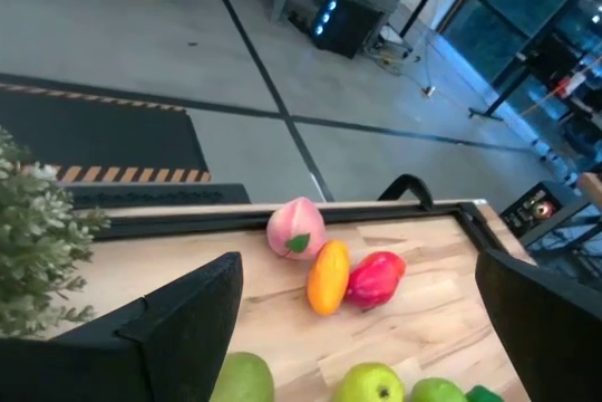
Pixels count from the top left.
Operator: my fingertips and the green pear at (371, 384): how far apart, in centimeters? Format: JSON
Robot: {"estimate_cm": 30.8}
